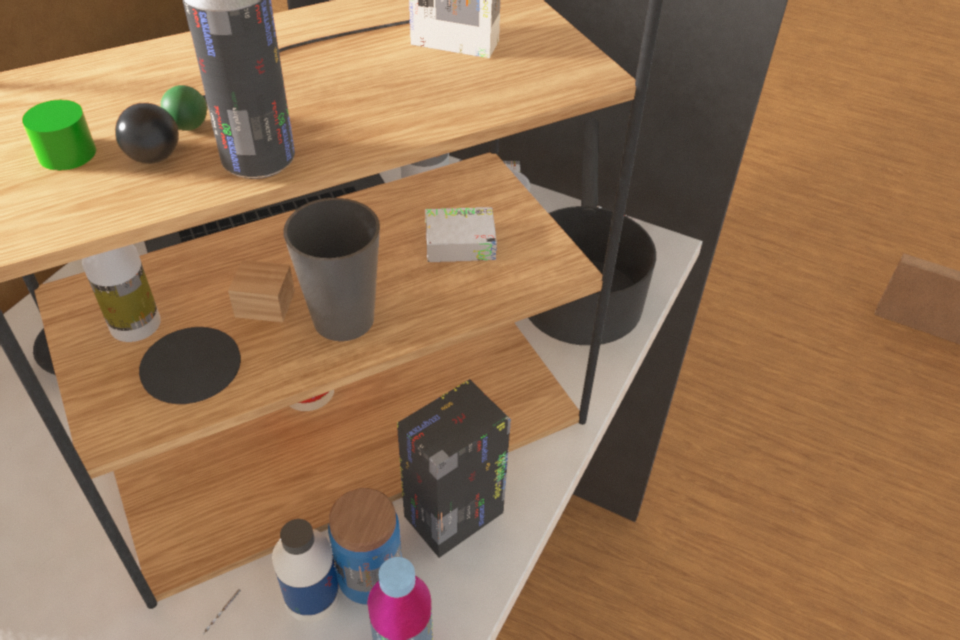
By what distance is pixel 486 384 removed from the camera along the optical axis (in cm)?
107.9

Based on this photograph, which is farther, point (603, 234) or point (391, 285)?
point (603, 234)

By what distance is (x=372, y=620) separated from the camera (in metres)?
0.763

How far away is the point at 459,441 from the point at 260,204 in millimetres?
311

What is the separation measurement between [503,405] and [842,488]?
132.5 centimetres

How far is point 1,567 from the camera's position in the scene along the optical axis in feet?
2.995

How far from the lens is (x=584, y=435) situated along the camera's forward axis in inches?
41.11

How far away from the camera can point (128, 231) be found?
589 mm

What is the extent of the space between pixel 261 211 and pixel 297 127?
64.4 centimetres

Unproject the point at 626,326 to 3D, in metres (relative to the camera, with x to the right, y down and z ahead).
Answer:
(0.189, 0.008, 1.139)

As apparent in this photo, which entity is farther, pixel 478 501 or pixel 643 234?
pixel 643 234

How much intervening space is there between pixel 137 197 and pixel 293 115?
139 mm

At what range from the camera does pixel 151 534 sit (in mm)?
929

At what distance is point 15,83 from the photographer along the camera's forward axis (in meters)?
0.706

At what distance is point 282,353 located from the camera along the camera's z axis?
811 millimetres

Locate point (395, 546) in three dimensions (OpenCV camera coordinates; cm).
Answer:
(-8.1, 21.6, 84.2)

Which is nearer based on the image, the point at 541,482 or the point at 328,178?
the point at 328,178
